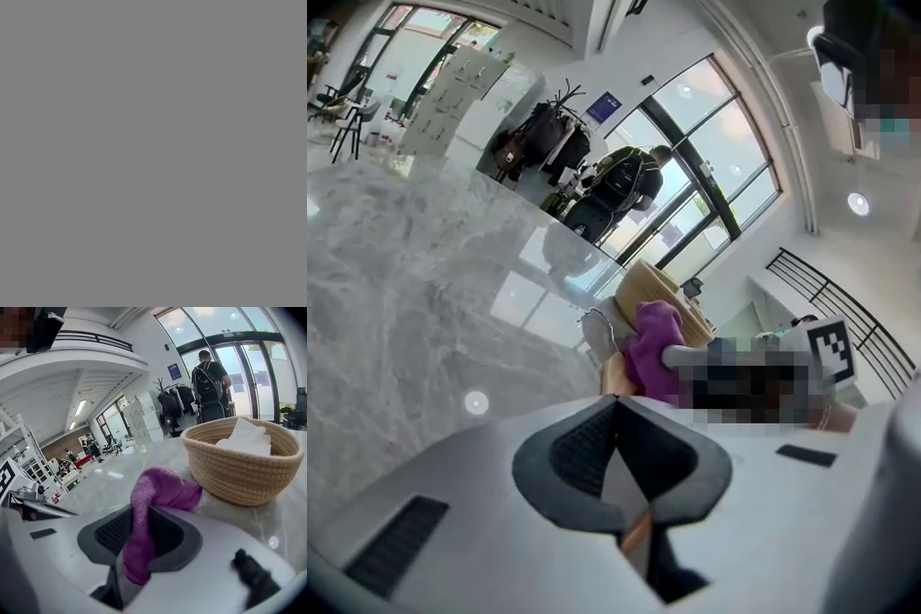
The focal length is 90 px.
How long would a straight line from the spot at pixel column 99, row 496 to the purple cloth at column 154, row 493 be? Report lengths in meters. 0.23
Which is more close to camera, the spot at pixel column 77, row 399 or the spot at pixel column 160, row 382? spot at pixel column 160, row 382
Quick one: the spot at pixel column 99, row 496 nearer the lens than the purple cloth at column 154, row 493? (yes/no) No
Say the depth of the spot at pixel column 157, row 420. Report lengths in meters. 2.64
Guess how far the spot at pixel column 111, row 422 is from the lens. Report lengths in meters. 4.60
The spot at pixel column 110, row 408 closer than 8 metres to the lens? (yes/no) Yes
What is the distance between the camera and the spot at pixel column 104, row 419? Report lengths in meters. 4.67
